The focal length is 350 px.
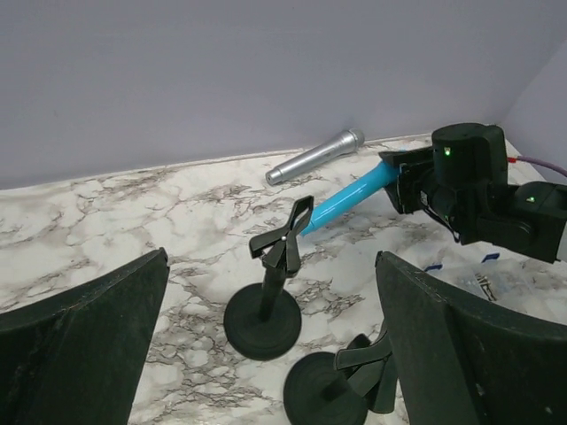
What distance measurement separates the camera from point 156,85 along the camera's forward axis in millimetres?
517

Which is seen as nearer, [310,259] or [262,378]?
[262,378]

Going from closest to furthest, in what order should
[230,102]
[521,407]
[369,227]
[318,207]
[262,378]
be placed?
[521,407] < [262,378] < [318,207] < [230,102] < [369,227]

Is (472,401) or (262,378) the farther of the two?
(262,378)

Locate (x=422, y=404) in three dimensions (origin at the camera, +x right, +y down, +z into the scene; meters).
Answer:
(0.040, 0.055, 0.101)

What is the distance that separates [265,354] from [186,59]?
0.430 m

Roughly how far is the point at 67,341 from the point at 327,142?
0.654 meters

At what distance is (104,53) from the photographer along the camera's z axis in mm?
457

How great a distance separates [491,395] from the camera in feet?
0.219

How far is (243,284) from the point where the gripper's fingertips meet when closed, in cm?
38.8

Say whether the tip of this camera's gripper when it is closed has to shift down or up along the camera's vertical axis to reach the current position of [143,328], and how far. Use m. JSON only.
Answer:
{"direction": "down", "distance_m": 0.022}

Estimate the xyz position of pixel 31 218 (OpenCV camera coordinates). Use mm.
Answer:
(-398, 2, 536)

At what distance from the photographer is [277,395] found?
440 millimetres

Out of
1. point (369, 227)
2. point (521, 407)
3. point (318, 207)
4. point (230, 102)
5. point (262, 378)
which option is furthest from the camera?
point (369, 227)

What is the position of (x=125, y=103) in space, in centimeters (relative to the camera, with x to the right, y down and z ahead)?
(-24.4, -17.3, 52.3)

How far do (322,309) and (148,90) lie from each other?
0.420 m

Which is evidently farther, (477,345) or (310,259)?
(310,259)

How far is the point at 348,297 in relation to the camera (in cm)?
53.6

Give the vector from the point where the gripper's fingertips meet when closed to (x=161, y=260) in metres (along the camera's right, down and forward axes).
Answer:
(-0.046, 0.000, -0.004)

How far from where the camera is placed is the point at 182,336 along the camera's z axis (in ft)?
1.525

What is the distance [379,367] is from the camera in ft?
0.834

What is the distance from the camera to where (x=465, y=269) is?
0.590m

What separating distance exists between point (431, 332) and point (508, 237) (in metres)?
0.332

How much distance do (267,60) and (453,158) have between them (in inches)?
12.88

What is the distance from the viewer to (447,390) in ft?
0.277

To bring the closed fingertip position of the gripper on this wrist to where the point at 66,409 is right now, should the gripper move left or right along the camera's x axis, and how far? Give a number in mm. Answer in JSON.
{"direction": "left", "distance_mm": 47}

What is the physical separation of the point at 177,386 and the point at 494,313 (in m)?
0.437
